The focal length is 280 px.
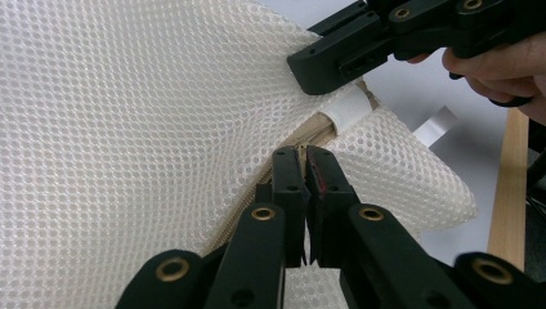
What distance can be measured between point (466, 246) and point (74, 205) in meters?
0.23

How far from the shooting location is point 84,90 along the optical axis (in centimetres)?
14.2

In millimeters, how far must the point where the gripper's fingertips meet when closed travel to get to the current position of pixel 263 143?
27

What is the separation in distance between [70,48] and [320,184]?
141 mm

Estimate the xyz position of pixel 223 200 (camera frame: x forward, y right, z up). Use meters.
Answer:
(0.121, -0.021, -0.020)

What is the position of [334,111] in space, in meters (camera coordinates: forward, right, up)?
(0.146, 0.032, 0.023)

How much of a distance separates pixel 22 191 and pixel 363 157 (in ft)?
0.50

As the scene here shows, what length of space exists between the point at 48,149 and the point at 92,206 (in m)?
0.04

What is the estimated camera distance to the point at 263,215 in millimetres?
71

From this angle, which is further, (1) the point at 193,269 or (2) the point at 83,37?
(2) the point at 83,37

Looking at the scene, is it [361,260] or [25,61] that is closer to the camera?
[361,260]

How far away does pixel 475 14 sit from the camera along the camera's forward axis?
0.11 meters

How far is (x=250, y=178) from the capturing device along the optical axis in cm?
12.1

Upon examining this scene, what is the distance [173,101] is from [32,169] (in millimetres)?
71

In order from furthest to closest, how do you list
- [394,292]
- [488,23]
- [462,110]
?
1. [462,110]
2. [488,23]
3. [394,292]

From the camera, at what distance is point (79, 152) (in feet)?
0.46

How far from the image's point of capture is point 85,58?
0.14 meters

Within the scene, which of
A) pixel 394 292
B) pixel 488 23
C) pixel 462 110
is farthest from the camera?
pixel 462 110

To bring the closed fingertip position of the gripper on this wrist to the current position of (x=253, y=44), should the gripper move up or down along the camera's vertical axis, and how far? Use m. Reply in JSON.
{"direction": "up", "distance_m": 0.065}

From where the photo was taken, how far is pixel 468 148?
0.723ft

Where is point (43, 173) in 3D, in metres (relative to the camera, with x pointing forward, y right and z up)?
(0.131, -0.109, -0.009)

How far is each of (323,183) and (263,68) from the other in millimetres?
95

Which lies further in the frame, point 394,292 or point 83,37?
point 83,37

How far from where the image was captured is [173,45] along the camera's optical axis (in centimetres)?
14.5

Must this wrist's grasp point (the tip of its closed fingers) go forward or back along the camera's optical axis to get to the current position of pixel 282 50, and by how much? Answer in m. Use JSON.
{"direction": "forward", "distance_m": 0.034}

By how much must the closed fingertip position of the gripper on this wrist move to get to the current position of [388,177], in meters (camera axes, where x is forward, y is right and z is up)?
(0.023, 0.047, -0.004)

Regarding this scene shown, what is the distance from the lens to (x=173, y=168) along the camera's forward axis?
14.8cm
